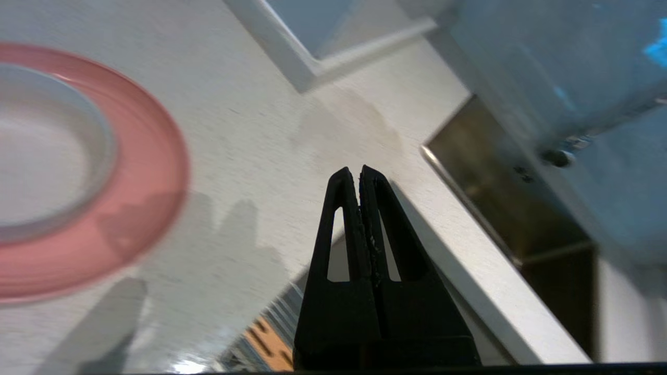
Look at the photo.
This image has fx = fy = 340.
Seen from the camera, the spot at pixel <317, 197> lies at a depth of 0.368 m.
